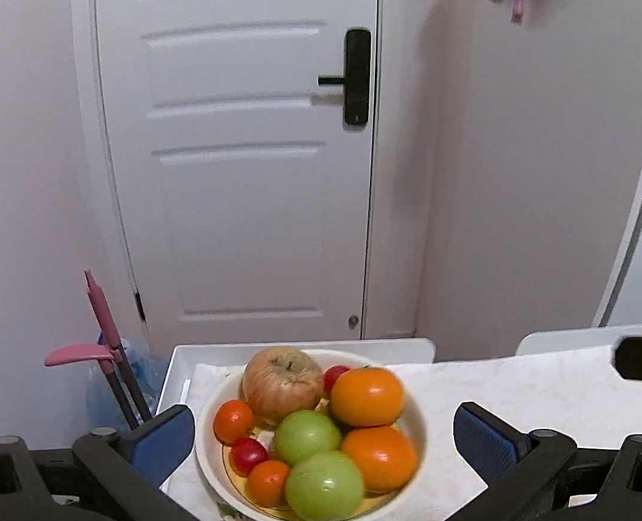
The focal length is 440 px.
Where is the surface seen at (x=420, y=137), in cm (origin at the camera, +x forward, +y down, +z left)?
(121.7, -35.8, -28.4)

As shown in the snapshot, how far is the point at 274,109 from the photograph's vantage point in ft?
3.797

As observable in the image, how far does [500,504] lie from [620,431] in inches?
17.22

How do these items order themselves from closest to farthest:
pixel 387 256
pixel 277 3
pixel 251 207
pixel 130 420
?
pixel 130 420 < pixel 277 3 < pixel 251 207 < pixel 387 256

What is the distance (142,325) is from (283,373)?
4.093ft

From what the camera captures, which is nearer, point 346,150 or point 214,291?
point 346,150

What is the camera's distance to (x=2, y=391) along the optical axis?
693mm

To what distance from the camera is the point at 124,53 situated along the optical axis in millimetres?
1036

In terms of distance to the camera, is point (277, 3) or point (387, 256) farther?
point (387, 256)

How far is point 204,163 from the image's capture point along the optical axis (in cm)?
121.6

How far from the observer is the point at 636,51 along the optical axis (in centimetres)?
41.3

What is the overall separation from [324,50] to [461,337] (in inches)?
33.23

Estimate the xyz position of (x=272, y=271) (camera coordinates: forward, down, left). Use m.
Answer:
(1.400, 0.033, 0.155)

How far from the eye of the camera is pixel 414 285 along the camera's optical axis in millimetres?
1468

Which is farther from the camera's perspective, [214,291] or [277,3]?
[214,291]

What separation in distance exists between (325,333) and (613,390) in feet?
3.842

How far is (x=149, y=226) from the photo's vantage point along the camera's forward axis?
1288 millimetres

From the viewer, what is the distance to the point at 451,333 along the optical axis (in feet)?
3.895

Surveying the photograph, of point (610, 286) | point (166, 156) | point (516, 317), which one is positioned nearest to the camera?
point (610, 286)

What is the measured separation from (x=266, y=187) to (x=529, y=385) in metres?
0.981

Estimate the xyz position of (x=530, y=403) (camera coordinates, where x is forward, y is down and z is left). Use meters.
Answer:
(0.410, 0.146, -0.221)

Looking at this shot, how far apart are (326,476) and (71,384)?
99.3 centimetres

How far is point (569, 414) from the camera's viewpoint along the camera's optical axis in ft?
1.287
